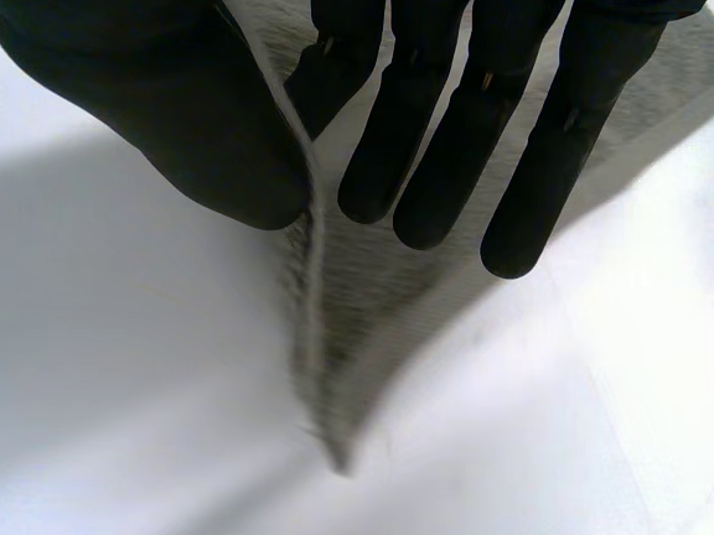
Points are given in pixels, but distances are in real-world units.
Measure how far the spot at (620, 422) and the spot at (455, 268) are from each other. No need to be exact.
0.11 meters
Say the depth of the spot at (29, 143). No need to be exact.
0.15 meters
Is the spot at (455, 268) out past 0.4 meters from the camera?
no
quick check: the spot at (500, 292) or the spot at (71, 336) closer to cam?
the spot at (71, 336)
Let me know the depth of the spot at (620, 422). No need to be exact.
0.23 meters
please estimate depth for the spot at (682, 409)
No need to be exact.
0.25 meters
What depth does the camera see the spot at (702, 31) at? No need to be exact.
0.32 meters
